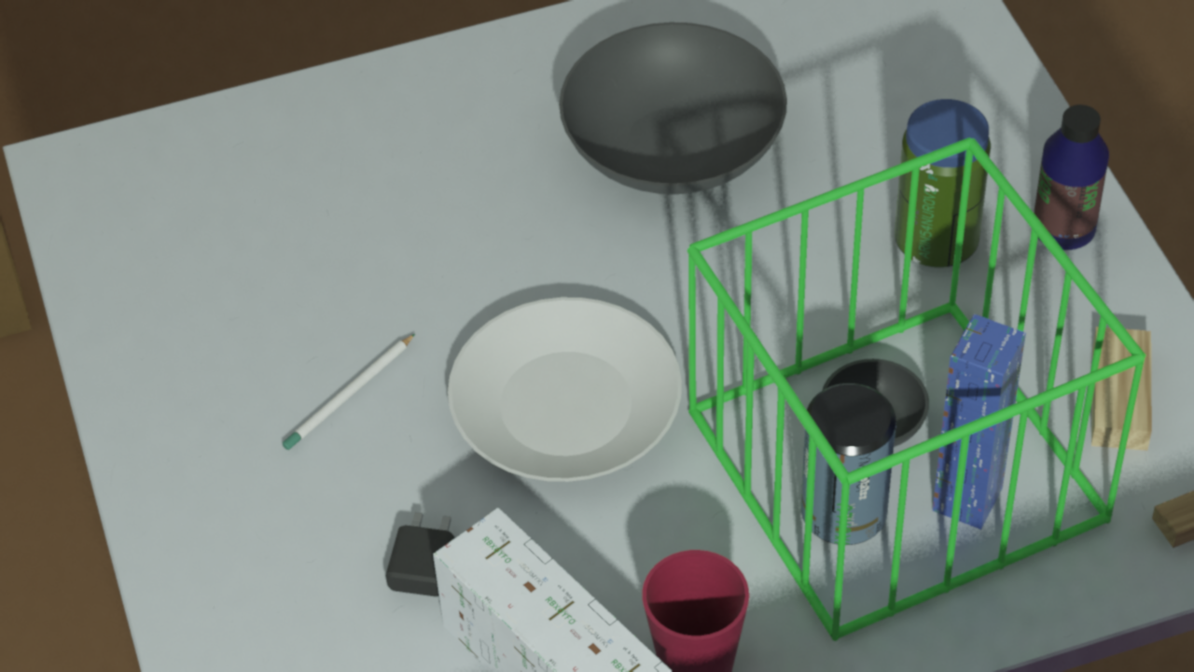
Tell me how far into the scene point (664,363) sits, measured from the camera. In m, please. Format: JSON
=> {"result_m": 2.06}
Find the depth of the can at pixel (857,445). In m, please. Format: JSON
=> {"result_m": 1.87}
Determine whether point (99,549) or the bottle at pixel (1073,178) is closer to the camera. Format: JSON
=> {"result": "bottle at pixel (1073,178)"}
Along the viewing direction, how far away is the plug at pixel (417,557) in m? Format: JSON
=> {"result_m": 1.94}
